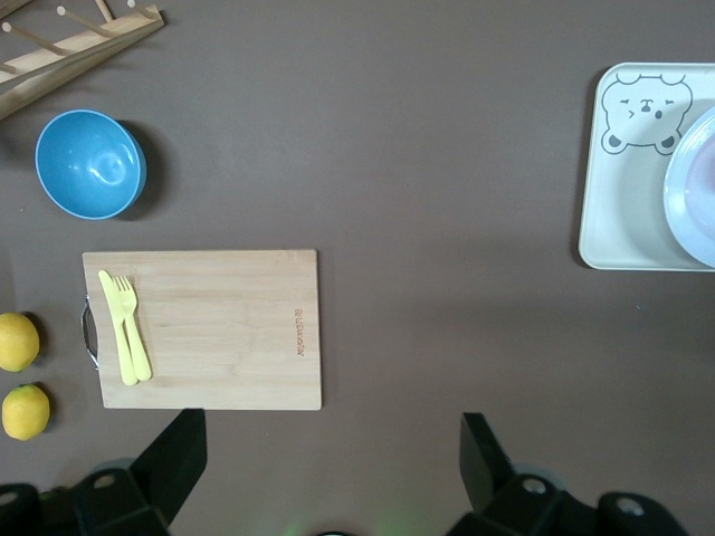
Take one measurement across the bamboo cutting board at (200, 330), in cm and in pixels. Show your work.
Actual size ≈ 32.8 cm
Opposite edges: (96, 332), (318, 329)
Size in the image = √((318 − 96)² + (332 − 329)²) = 222 px
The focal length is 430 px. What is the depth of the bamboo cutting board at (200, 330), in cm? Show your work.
Depth = focal length × actual size ÷ size in the image = 430 × 32.8 ÷ 222 = 63.5 cm
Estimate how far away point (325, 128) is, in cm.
57.6
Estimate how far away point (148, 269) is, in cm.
60.8
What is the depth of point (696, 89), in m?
0.553
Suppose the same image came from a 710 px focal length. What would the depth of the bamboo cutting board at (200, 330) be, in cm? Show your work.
Depth = focal length × actual size ÷ size in the image = 710 × 32.8 ÷ 222 = 104.9 cm
